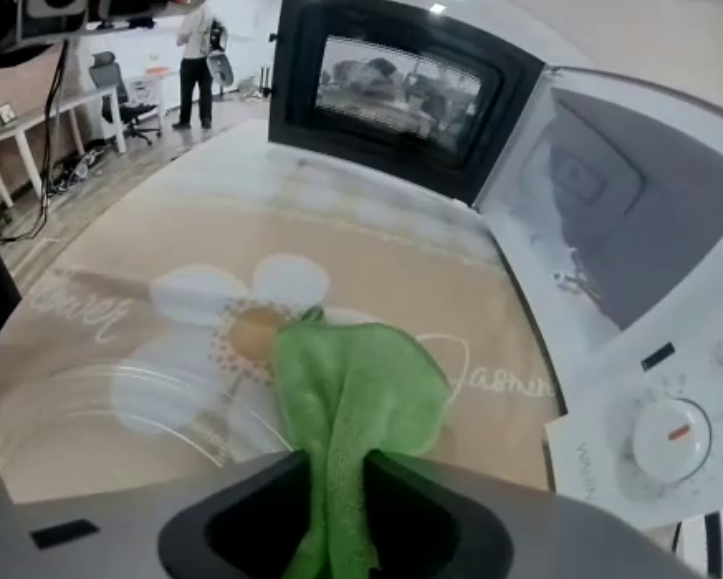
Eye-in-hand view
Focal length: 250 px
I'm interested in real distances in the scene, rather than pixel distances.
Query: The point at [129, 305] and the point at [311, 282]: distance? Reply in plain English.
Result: Around 13.7 cm, point to point.
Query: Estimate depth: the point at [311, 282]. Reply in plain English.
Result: That's 19.5 cm.
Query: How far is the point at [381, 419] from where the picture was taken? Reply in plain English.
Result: It's 10.3 cm away.
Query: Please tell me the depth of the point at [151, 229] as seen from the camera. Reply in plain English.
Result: Roughly 19.1 cm.
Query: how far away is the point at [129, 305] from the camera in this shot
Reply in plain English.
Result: About 13.3 cm from the camera.
